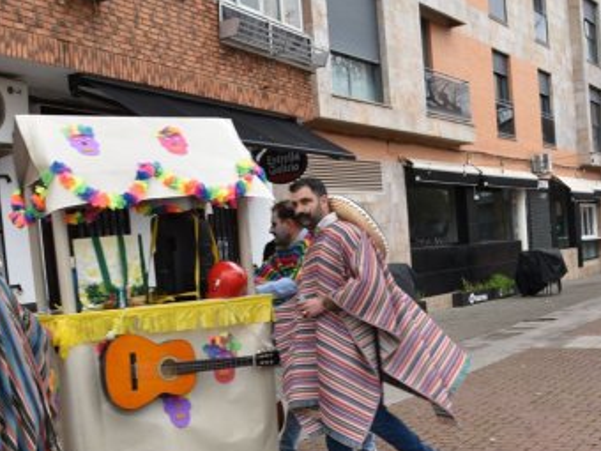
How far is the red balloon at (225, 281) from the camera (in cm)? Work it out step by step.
Edges: (207, 280), (248, 280)
Physical span ≈ 24.6 cm
Span in the image = 248 - 207 = 41 px
Focal length ≈ 840 px
Distance = focal length · physical span / span in the image = 840 · 24.6 / 41 = 504.0 cm
